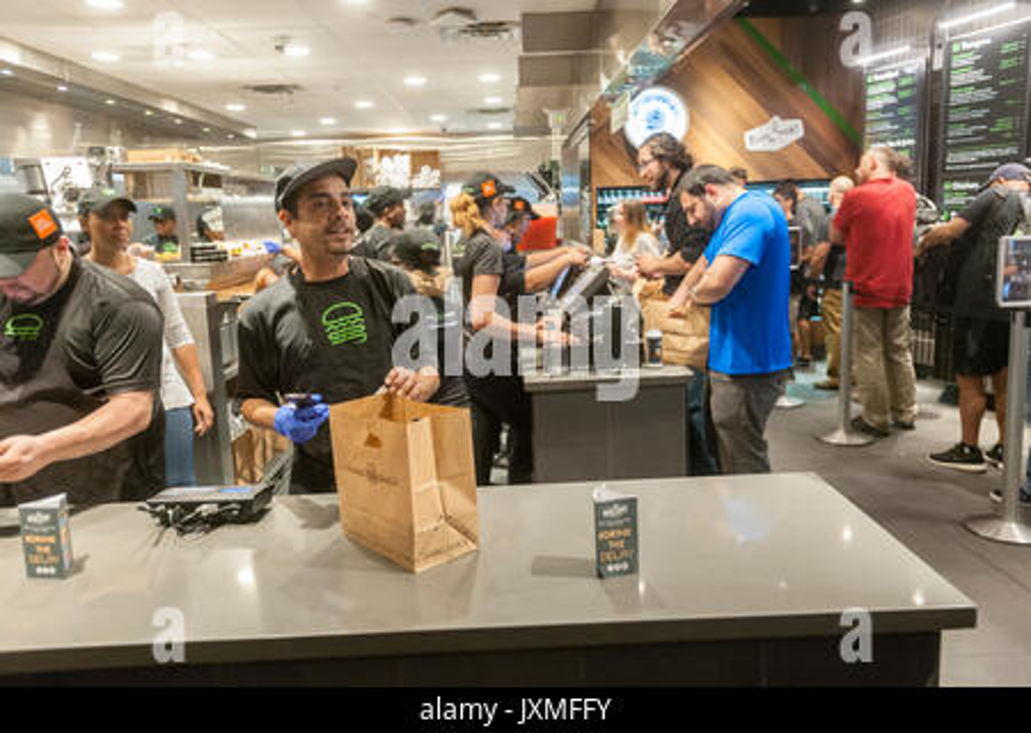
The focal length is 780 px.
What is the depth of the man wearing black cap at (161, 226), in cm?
525.4
